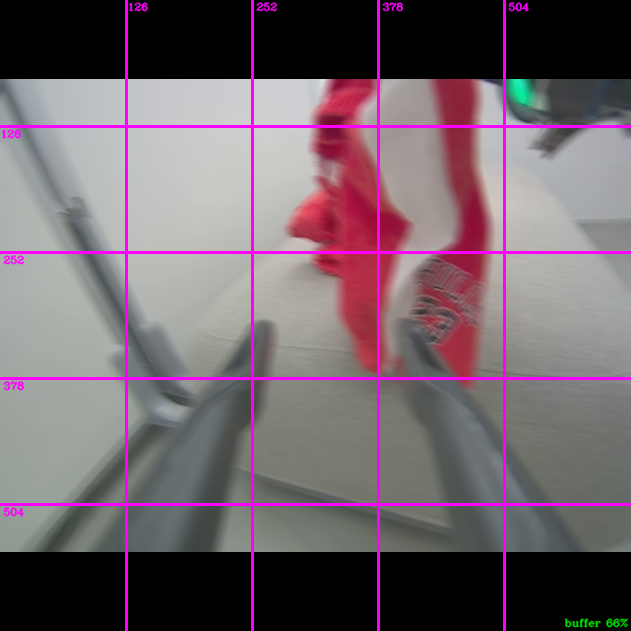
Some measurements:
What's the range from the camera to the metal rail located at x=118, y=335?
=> 63.0 centimetres.
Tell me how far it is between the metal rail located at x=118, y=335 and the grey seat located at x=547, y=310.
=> 68.4 centimetres.
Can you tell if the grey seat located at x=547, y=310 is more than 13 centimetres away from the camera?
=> Yes.
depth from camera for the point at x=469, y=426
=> 6.3 centimetres.
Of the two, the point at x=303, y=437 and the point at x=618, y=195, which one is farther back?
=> The point at x=618, y=195.
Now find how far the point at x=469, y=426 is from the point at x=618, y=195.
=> 155.8 centimetres.
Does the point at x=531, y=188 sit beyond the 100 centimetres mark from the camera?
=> No.
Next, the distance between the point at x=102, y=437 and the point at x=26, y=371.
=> 18.2 centimetres.
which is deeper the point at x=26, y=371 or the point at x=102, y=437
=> The point at x=102, y=437.
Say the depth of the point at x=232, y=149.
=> 88.1 centimetres.
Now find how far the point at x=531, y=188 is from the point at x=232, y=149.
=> 75.4 centimetres.
